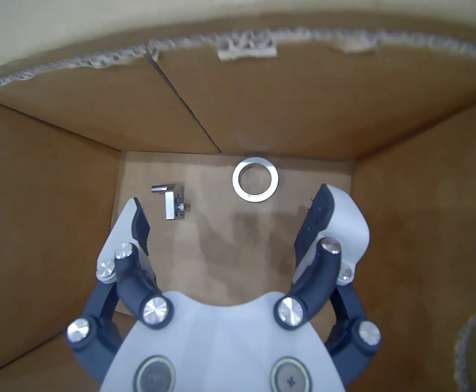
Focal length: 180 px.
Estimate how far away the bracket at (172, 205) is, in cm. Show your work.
Real size ≈ 4.3 cm
Opposite edges: (166, 184), (177, 219)
Size in pixels = √((177 − 166)² + (219 − 184)²) = 37 px
Distance = focal length × real size ÷ size in pixels = 180 × 4.3 ÷ 37 = 20.9 cm
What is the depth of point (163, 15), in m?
0.061
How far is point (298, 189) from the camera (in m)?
0.196
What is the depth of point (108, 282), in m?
0.076
